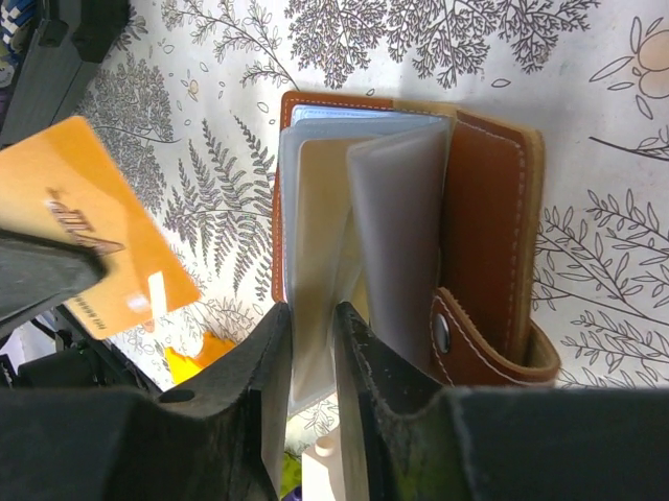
Determine the distance from the spot at (374,103) to the spot at (389,244). Give it in millimeters.
=> 68 mm
is the spot at (374,103) closer than 80 mm to the camera
(Y/N)
=> N
the depth at the spot at (110,462) (millimeters)?
=> 30 mm
How much distance separates the camera from the spot at (203,204) (millimeters)?
=> 267 mm
Roughly how far is the spot at (393,365) from the spot at (309,382) in the actual scene (millimeters)?
=> 65 mm
Are the camera and the spot at (378,227) separated by more than 200 mm? (Y/N)
=> N
